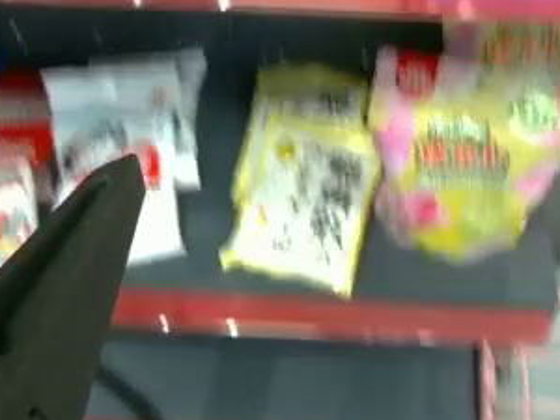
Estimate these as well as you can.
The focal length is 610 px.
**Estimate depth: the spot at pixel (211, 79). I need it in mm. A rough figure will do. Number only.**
748

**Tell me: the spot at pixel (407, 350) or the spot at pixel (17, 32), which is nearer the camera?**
spot at pixel (17, 32)

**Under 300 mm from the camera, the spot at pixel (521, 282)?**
No

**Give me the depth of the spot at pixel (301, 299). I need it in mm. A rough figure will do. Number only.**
598

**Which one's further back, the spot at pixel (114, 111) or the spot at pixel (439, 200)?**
spot at pixel (114, 111)

